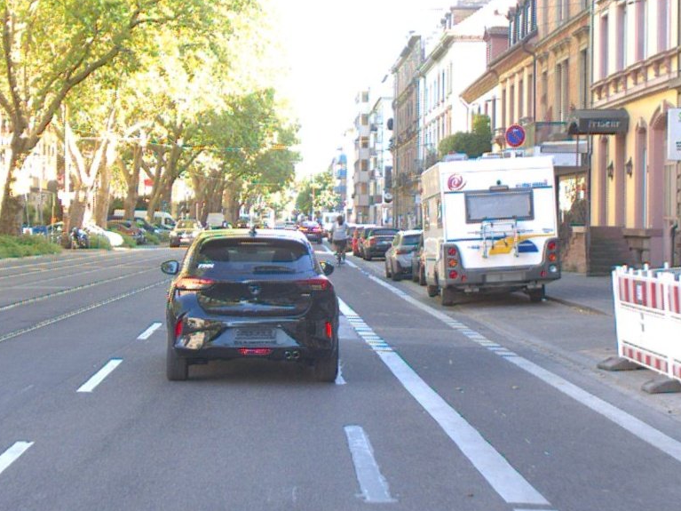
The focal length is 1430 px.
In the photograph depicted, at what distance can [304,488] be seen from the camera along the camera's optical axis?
8476 mm

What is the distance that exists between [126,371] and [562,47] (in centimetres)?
3847

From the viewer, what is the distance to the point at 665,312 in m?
14.6

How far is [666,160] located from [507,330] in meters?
16.8

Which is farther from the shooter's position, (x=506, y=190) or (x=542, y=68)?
(x=542, y=68)

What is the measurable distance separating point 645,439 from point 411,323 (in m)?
12.3

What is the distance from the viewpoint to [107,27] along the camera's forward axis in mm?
58197

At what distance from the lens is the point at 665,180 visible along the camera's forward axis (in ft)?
125

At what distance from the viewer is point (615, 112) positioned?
41011 millimetres

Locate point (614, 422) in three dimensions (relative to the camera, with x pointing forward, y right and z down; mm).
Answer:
(11835, 2237, 1300)

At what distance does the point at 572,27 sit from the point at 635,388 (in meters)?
36.4

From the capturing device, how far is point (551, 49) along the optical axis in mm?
52220

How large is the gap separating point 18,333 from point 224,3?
40.0 m

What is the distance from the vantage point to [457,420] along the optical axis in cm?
1157

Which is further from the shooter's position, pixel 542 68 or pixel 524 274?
pixel 542 68

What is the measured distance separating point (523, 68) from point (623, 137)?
1773 centimetres

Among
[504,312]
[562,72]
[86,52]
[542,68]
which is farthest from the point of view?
[86,52]

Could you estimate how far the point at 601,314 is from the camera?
82.3 feet

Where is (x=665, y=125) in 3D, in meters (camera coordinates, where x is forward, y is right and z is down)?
(38.01, 8.54, -3.25)

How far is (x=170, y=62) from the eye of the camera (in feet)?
211

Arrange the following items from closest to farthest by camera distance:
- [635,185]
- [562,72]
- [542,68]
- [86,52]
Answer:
[635,185]
[562,72]
[542,68]
[86,52]

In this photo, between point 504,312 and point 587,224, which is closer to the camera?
point 504,312

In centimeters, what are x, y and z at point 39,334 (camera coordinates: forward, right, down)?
(1938, -409, 102)
